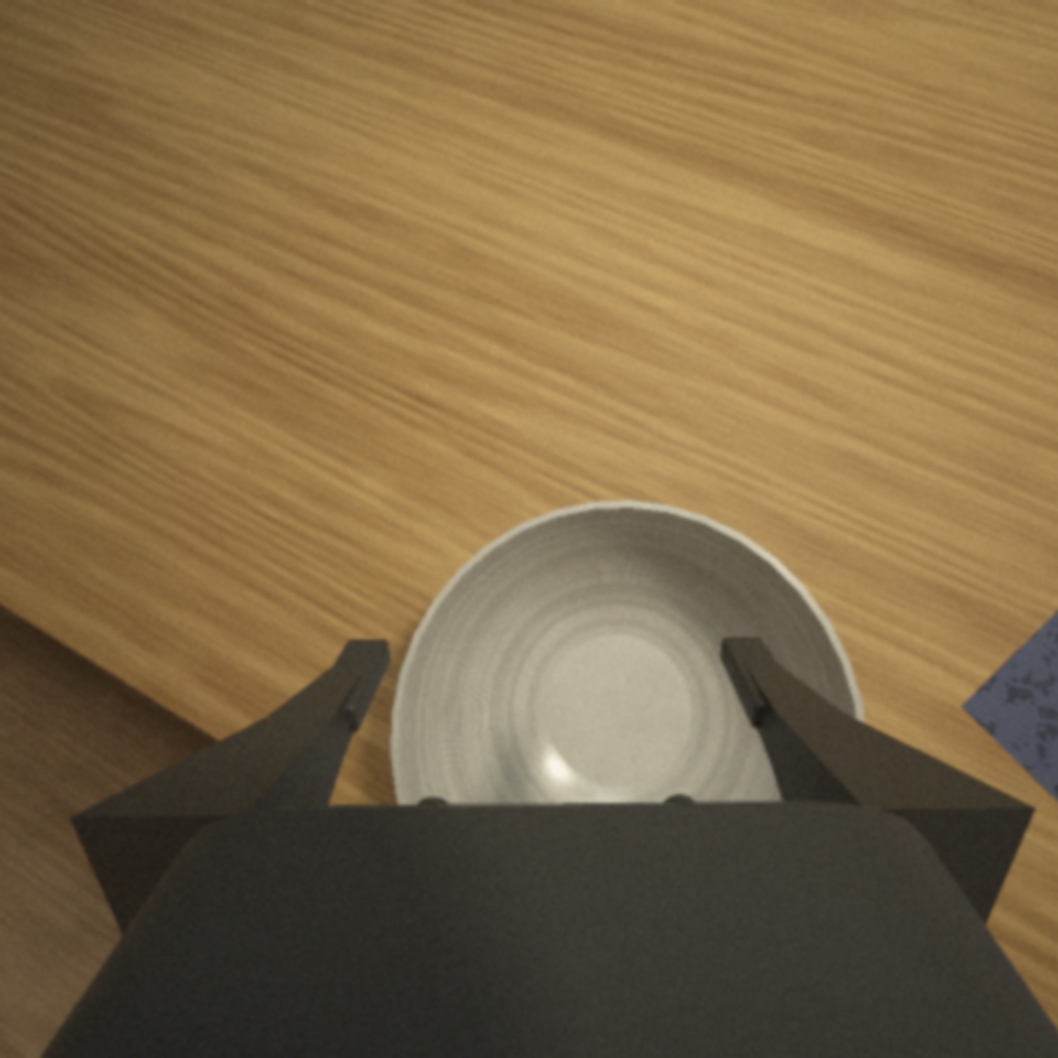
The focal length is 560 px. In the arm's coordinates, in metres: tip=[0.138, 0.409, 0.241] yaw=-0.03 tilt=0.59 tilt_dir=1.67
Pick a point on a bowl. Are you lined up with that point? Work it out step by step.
Bowl: pixel (602, 664)
Spot straight below the gripper: (580, 646)
Offset right in the picture ≈ 0.012 m
Offset up in the picture ≈ -0.010 m
Picture right, in the arm's axes = (cos(yaw), sin(yaw)) = (cos(-0.03), sin(-0.03)) = (1.000, -0.030)
Picture up, in the arm's axes = (-sin(yaw), cos(yaw)) = (0.030, 1.000)
Move = offset right · picture right + offset up · picture up = 0.012 · (1.000, -0.030) + (-0.010) · (0.030, 1.000) = (0.012, -0.010) m
Target = tip + move = (0.138, 0.409) + (0.012, -0.010) = (0.150, 0.399) m
Length of the move = √(0.012² + (-0.010)²) = 0.016 m
Lined up (within 0.02 m)? 0.016 < 0.02, so yes
